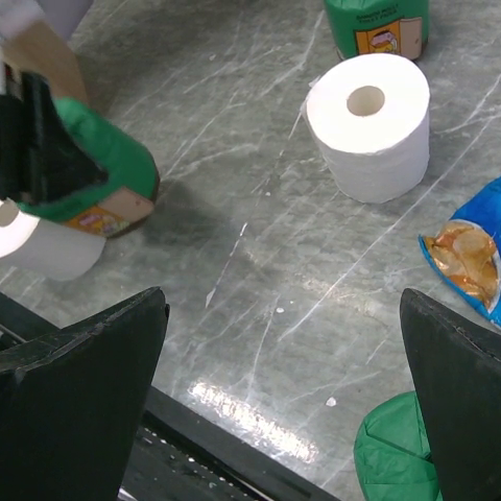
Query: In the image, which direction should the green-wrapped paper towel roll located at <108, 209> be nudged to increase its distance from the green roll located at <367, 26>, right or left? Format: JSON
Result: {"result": "left"}
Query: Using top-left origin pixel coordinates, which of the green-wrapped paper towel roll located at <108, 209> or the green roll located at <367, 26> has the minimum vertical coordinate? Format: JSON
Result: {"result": "the green roll"}
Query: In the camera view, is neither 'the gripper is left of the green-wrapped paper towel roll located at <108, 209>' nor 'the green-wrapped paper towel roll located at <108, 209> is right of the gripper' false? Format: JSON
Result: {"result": "no"}
